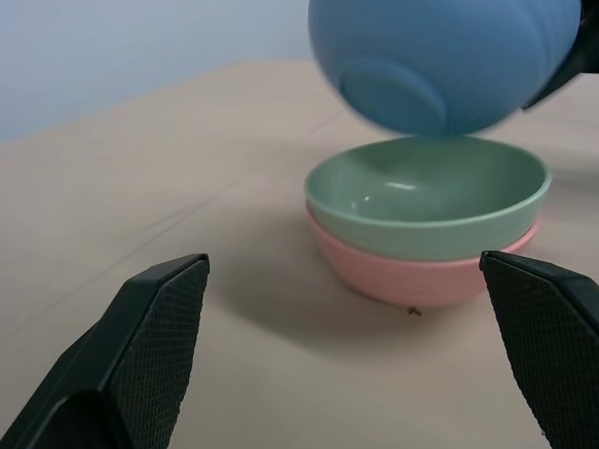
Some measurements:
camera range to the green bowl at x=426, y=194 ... 11.2 inches.
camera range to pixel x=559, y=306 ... 2.7 inches.
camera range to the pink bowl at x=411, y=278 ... 8.1 inches.
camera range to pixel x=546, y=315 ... 2.9 inches.
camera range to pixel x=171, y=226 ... 14.1 inches.
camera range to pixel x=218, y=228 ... 13.7 inches.
